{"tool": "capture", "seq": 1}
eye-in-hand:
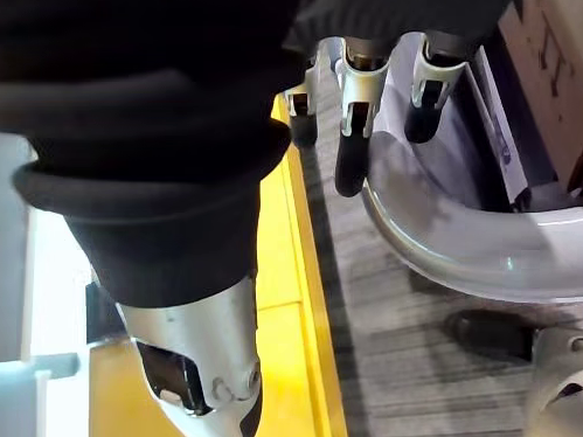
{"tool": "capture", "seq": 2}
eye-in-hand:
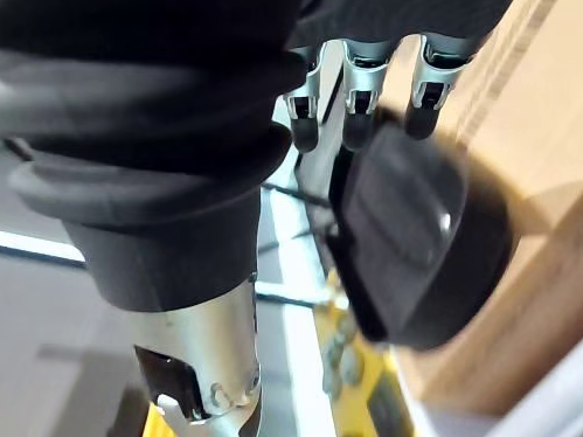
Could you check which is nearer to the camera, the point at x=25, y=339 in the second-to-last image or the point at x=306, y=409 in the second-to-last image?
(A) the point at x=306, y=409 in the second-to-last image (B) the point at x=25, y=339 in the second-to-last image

A

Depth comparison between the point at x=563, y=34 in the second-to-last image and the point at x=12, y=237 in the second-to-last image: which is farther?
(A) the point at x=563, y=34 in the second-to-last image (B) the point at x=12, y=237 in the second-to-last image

B

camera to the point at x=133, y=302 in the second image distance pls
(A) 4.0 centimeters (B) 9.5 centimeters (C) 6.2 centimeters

C

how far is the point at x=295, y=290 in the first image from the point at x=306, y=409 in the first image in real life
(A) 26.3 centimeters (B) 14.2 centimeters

B

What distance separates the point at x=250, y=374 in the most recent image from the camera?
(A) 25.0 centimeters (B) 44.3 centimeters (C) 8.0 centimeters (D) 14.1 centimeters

C

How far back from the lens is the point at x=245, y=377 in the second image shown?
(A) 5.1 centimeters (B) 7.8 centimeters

B

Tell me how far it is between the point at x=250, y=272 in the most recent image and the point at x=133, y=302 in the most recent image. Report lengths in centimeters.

2.2 centimeters.

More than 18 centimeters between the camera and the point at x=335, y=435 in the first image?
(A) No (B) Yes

B

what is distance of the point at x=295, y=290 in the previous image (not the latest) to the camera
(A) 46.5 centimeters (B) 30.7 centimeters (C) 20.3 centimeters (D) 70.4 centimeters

A

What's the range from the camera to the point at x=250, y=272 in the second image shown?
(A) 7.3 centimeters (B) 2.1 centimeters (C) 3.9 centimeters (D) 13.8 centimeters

A

